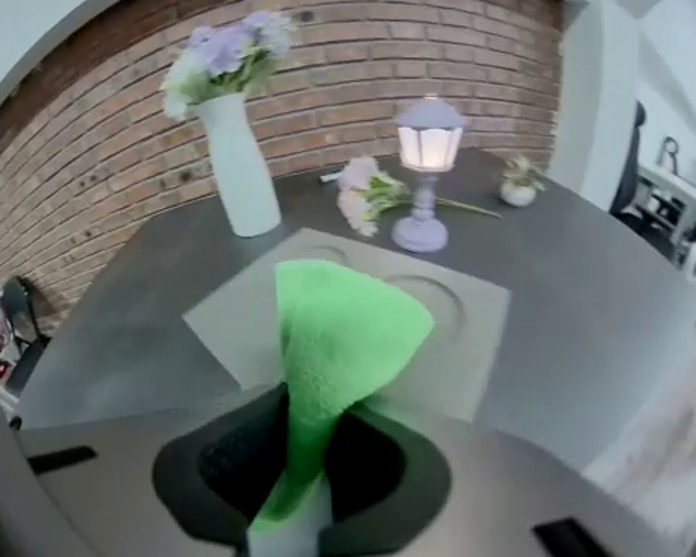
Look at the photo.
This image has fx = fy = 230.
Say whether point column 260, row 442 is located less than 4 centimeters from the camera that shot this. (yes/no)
no
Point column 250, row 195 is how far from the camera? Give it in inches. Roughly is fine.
14 inches
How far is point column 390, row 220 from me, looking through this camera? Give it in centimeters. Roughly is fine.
38 centimeters
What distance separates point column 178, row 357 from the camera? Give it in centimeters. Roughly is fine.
21 centimeters
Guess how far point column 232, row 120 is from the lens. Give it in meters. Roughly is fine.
0.28 meters
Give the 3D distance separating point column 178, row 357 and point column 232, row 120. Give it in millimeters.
341 millimeters
